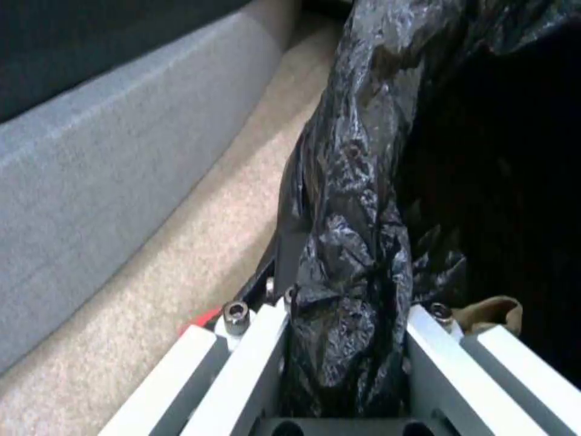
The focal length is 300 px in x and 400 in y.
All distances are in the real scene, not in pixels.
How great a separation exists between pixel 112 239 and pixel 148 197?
2.53 inches

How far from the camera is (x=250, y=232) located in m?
0.469

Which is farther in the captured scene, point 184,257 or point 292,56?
point 292,56

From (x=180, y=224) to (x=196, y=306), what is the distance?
12.4 cm

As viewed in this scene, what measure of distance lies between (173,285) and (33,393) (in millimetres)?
167

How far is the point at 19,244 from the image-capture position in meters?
0.305

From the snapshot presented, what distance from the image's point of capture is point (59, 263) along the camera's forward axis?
0.344m

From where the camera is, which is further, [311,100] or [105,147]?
[311,100]

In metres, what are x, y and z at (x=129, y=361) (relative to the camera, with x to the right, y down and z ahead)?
(-0.193, 0.126, 0.349)

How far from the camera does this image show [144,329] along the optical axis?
0.372 m

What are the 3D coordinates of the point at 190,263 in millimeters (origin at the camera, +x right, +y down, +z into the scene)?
(-148, 48, 431)

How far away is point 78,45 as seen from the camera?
12.41 inches

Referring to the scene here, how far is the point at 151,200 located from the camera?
436 millimetres

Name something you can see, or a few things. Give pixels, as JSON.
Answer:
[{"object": "tan scrap", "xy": [493, 310]}]

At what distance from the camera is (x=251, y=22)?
56.3 centimetres

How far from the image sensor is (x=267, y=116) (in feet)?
2.165

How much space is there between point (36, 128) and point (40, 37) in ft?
0.215

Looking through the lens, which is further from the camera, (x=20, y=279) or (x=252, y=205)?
(x=252, y=205)
